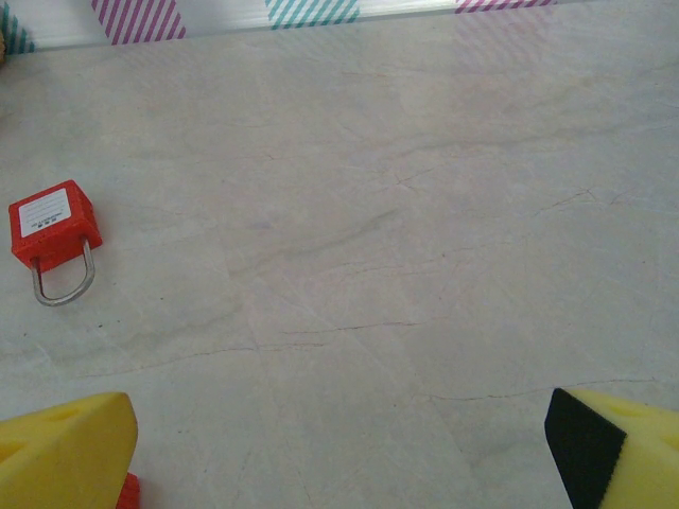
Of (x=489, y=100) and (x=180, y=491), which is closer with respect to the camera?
(x=180, y=491)

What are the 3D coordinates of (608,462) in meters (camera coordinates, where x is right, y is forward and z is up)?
(0.049, 0.074, -0.037)

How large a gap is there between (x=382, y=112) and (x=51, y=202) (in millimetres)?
213

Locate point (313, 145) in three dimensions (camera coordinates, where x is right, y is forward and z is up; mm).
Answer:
(-14, 273, 72)

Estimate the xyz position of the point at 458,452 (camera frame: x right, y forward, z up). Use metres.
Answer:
(0.045, 0.149, -0.070)

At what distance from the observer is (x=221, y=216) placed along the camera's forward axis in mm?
242

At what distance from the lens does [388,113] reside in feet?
0.934

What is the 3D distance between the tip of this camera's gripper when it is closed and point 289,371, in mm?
87

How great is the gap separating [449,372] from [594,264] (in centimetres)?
8.8

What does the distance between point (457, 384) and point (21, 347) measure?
20.5cm

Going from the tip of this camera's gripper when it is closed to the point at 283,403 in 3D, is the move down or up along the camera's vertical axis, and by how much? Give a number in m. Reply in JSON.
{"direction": "down", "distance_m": 0.024}

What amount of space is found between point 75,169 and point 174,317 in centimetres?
16.6

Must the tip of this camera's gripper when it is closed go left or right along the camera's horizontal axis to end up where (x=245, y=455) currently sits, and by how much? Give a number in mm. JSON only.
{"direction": "left", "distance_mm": 35}

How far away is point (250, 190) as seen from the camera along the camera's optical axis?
0.830 feet

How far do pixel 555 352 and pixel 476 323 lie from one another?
0.032m

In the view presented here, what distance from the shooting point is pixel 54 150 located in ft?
1.023

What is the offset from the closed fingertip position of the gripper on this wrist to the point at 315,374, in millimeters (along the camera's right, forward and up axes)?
(-9, 81, -15)

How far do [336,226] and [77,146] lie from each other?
8.72 inches

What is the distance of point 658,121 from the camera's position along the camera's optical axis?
0.246 metres

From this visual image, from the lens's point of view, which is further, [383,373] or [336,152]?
[336,152]

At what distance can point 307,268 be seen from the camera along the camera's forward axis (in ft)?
0.688

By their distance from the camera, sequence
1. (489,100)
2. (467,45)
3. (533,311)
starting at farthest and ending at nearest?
1. (467,45)
2. (489,100)
3. (533,311)

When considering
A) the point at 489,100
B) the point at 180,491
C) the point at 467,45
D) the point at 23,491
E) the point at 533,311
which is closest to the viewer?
the point at 23,491

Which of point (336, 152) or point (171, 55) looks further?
point (171, 55)

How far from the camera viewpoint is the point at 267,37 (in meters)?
0.386

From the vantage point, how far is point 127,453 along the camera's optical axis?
9.1 cm

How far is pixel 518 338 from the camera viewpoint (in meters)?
0.172
